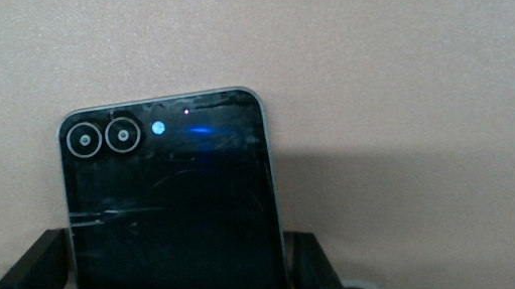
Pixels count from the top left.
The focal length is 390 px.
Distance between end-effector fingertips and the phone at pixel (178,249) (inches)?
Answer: 1.3 in
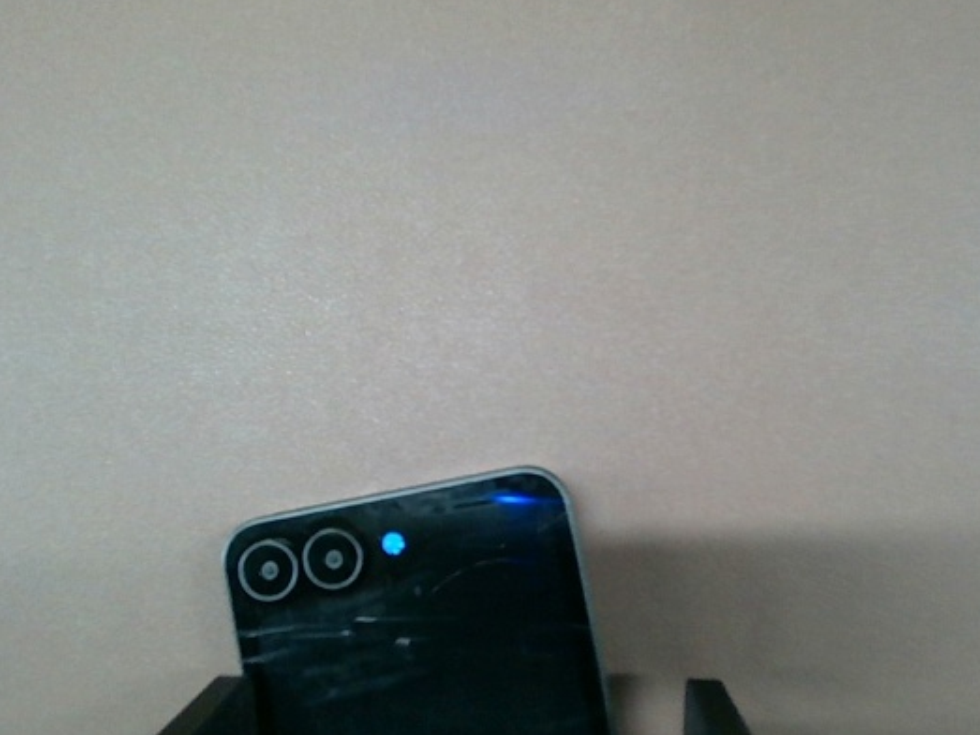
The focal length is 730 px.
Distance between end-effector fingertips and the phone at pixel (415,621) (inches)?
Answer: 1.1 in
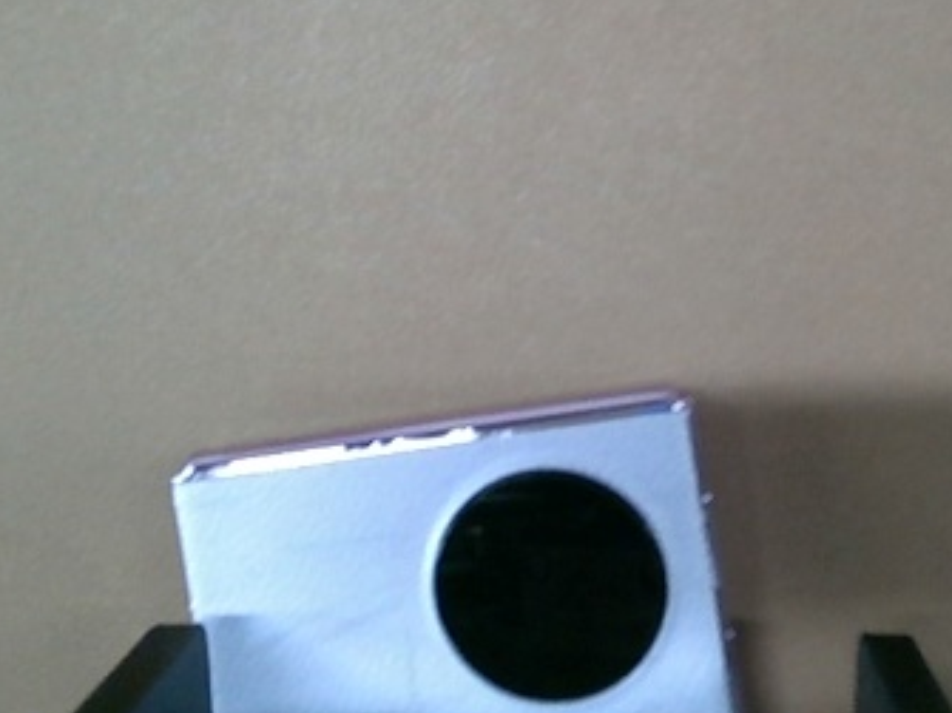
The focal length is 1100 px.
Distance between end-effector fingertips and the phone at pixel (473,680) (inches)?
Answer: 0.8 in
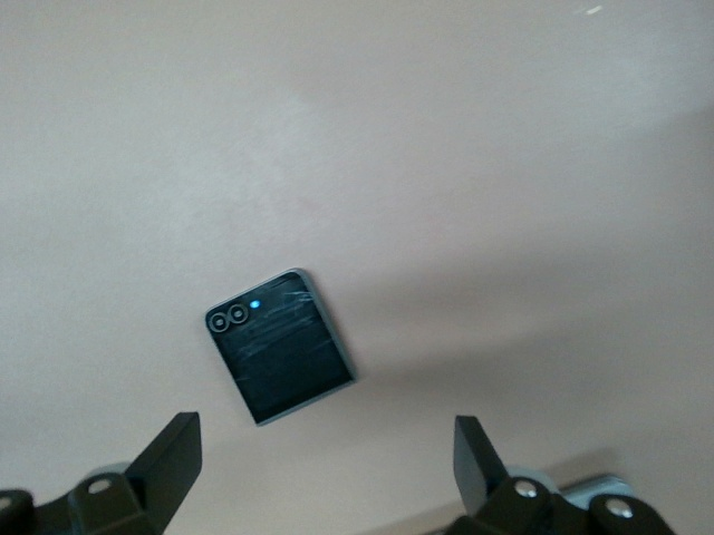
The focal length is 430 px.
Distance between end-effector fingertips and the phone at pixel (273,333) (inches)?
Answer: 5.3 in
